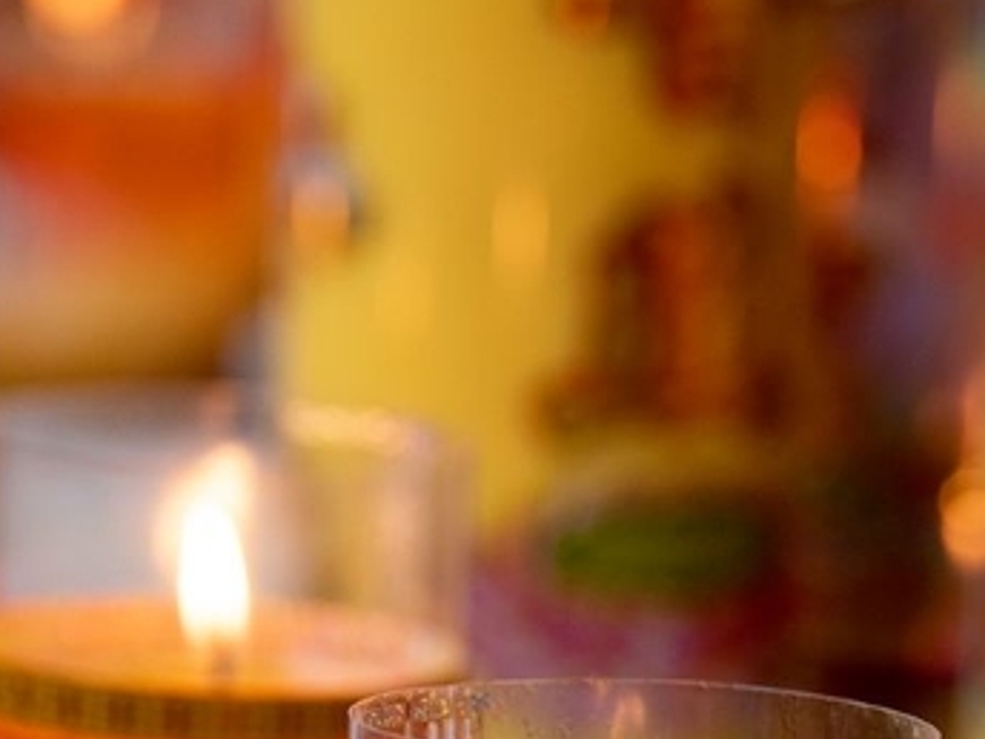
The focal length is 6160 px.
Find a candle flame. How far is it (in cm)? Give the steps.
Position in the image: (213, 565)
Endpoints: (213, 456), (219, 663)
Size in the image = √((219 - 213)² + (663 - 456)²) = 207 px
Real size ≈ 2.5 cm
Depth = focal length · real size / size in the image = 6160 · 2.5 / 207 = 74.4 cm
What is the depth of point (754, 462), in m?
0.945
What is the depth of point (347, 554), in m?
0.769
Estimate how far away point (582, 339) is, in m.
0.937
